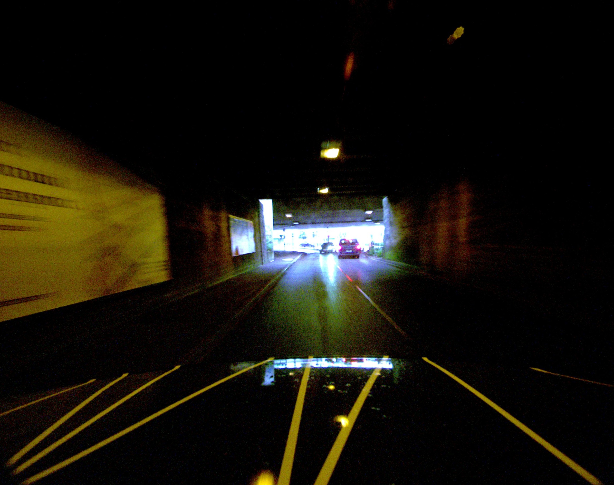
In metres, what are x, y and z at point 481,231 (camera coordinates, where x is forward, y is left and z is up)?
(6.64, -5.31, 0.34)

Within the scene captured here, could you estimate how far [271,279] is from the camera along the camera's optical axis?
951 centimetres

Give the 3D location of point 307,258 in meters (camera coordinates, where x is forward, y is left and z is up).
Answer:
(21.84, -0.06, -1.55)

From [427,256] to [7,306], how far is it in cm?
1142

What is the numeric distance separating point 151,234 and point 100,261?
1.31 m

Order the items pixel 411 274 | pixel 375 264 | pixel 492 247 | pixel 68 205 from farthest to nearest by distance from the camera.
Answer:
pixel 375 264 > pixel 411 274 > pixel 492 247 > pixel 68 205

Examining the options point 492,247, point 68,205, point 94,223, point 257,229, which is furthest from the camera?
point 257,229

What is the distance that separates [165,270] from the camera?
5273mm

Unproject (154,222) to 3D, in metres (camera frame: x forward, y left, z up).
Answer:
(5.04, 3.40, 0.43)

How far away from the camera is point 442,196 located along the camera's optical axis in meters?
8.73

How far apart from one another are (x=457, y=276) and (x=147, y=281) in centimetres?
916

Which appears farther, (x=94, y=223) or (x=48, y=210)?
(x=94, y=223)

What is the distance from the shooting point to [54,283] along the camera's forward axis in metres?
3.07

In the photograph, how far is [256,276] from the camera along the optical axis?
34.1 ft

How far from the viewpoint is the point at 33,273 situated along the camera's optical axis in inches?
113

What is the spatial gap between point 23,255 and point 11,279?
0.30 m

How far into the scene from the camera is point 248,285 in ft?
26.7

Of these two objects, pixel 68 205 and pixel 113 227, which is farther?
pixel 113 227

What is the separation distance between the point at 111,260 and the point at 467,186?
379 inches

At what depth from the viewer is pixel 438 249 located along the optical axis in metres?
8.92

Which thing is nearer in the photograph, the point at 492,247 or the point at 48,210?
the point at 48,210

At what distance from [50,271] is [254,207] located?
11.1m

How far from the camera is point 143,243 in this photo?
4.67 m
